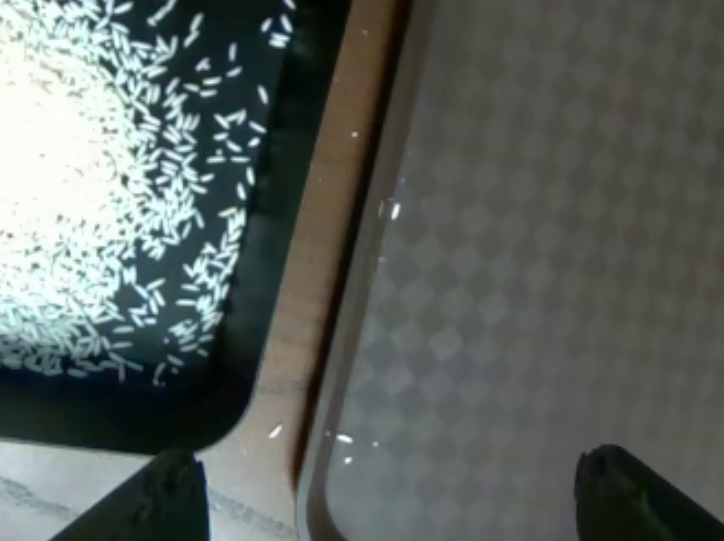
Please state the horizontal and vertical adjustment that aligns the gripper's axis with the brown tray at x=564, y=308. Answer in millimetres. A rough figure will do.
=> right by 78 millimeters and down by 95 millimeters
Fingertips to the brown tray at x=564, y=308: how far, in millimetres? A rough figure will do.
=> 230 millimeters
